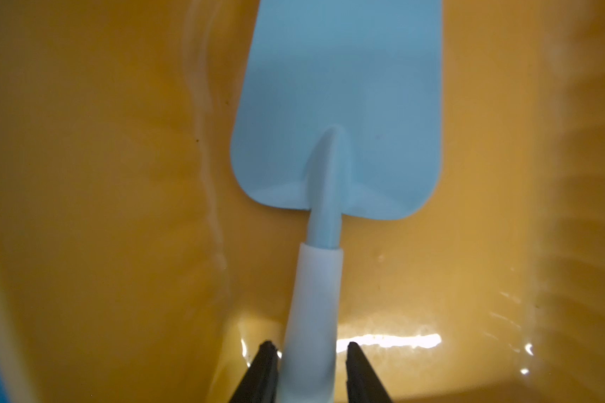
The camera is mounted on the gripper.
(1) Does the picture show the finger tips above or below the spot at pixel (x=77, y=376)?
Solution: above
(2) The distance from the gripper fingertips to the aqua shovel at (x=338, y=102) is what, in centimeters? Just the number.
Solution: 8.8
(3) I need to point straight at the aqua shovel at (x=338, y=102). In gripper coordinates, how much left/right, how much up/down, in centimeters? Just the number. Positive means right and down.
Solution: (1.2, -8.1)
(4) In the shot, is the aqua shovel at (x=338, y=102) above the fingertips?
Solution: yes
